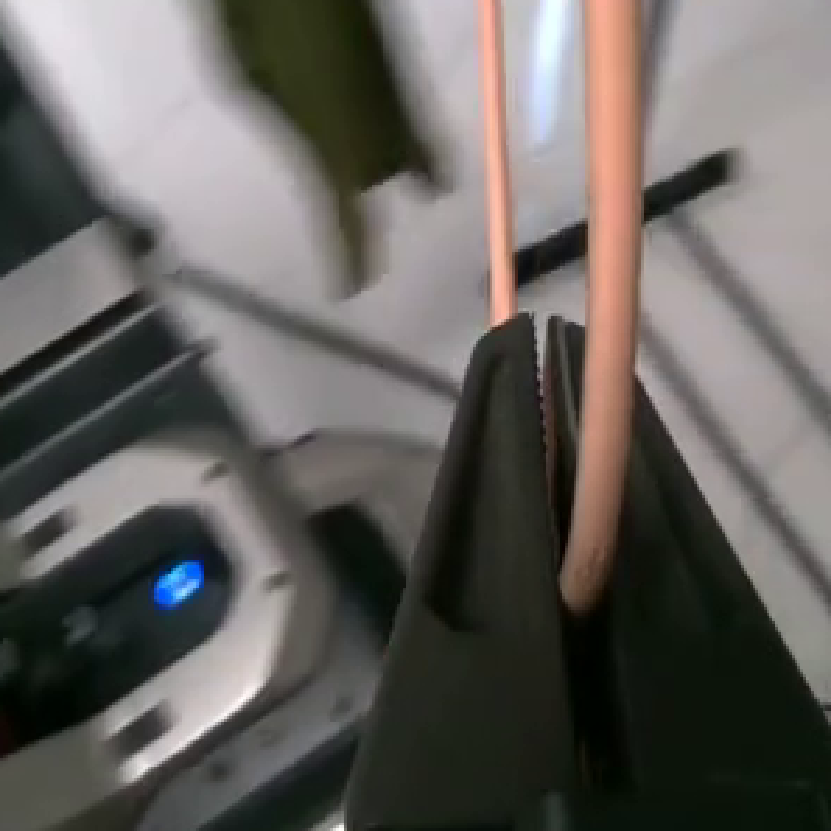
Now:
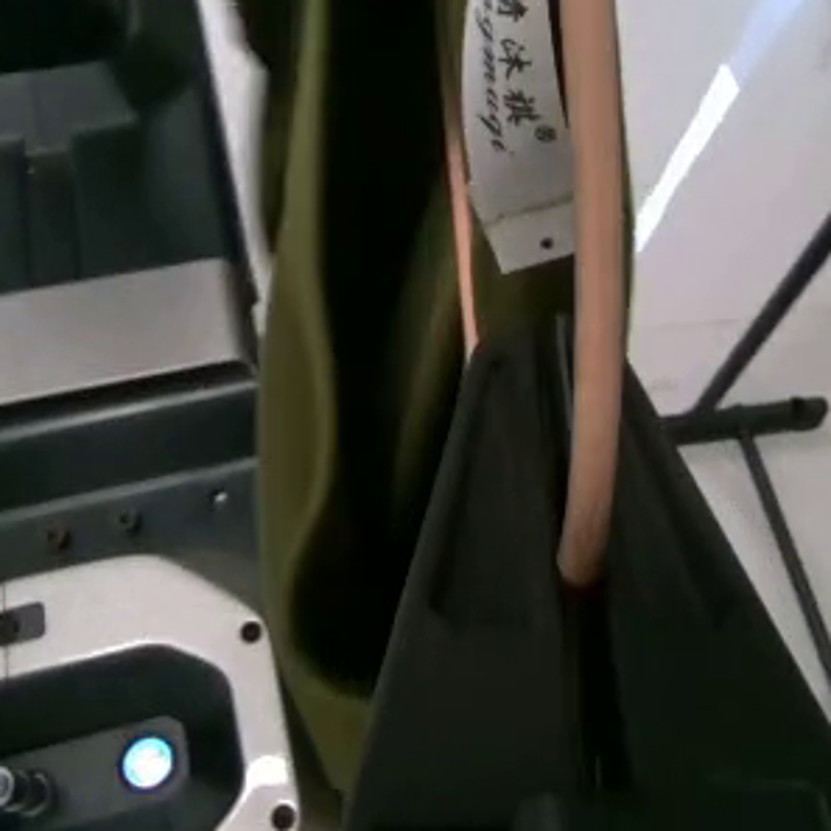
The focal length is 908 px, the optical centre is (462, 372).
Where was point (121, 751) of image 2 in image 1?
[157, 582]
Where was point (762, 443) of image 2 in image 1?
[690, 208]
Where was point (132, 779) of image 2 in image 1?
[170, 597]
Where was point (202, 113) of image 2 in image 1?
[32, 116]
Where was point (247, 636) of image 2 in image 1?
[219, 474]
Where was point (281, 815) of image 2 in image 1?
[277, 578]
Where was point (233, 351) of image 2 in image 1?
[133, 284]
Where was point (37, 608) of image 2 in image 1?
[67, 509]
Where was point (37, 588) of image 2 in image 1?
[63, 496]
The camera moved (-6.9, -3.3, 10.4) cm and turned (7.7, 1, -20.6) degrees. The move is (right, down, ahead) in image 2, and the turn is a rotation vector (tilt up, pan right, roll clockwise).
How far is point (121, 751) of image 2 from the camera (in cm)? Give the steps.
In image 1: (157, 582)
Lens distortion: small
Without the rotation = (157, 582) rotated by (-7.7, -1, 20.6) degrees = (50, 584)
Shift in y = 584 − 751 = -167 px
Pixels from centre = 584 − 372 = 212 px
Depth = (focal length × move down − pixels from centre × move ahead) ÷ shift = (908 × (-3.3) − 212 × 10.4) ÷ (-167) = (-2996.4 − 2204.8) ÷ (-167) = -5201.2 ÷ (-167) = 31.1 cm
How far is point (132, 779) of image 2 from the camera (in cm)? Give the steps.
In image 1: (170, 597)
Lens distortion: small
Without the rotation = (170, 597) rotated by (-7.7, -1, 20.6) degrees = (57, 603)
Shift in y = 603 − 779 = -176 px
Pixels from centre = 603 − 372 = 231 px
Depth = (focal length × move down − pixels from centre × move ahead) ÷ shift = (908 × (-3.3) − 231 × 10.4) ÷ (-176) = (-2996.4 − 2402.4) ÷ (-176) = -5398.8 ÷ (-176) = 30.7 cm
